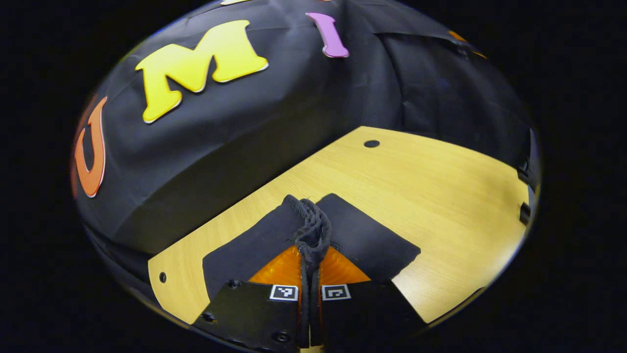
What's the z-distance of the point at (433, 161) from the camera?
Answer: approximately 11.3 inches
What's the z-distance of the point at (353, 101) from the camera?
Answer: approximately 19.9 inches
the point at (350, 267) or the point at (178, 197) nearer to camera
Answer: the point at (350, 267)
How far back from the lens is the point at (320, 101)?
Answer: approximately 16.6 inches
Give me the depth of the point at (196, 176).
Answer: approximately 11.2 inches
